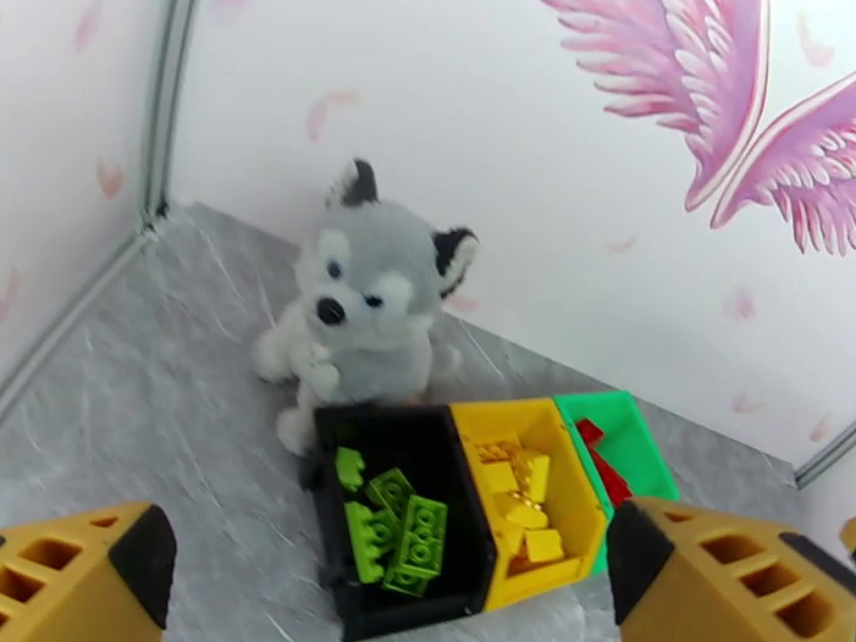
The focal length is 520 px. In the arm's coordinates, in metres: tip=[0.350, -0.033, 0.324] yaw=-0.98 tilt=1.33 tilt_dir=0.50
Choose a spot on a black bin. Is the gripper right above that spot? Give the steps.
Black bin: at (408, 619)
Spot straight below the gripper: below the image
Error right in the image ~ 0.116 m
Error up in the image ~ 0.033 m
Image right, in the arm's axes = (cos(yaw), sin(yaw)) = (cos(-0.98), sin(-0.98)) = (0.557, -0.830)
Image up, in the arm's axes = (-sin(yaw), cos(yaw)) = (0.830, 0.557)
Move = error right * image right + error up * image up = 0.116 * (0.557, -0.830) + 0.033 * (0.830, 0.557) = (0.092, -0.078) m
Target = tip + move = (0.350, -0.033) + (0.092, -0.078) = (0.442, -0.111) m
Length of the move = sqrt(0.092**2 + (-0.078)**2) = 0.121 m
Lined up (within 0.02 m)? 0.121 >= 0.02, so no
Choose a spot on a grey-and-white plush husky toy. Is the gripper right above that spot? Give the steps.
Grey-and-white plush husky toy: at (364, 303)
Spot straight below the gripper: below the image
Error right in the image ~ 0.033 m
Error up in the image ~ 0.214 m
Image right, in the arm's axes = (cos(yaw), sin(yaw)) = (cos(-0.98), sin(-0.98)) = (0.557, -0.830)
Image up, in the arm's axes = (-sin(yaw), cos(yaw)) = (0.830, 0.557)
Move = error right * image right + error up * image up = 0.033 * (0.557, -0.830) + 0.214 * (0.830, 0.557) = (0.196, 0.092) m
Target = tip + move = (0.350, -0.033) + (0.196, 0.092) = (0.546, 0.059) m
Length of the move = sqrt(0.196**2 + 0.092**2) = 0.217 m
Lined up (within 0.02 m)? 0.217 >= 0.02, so no
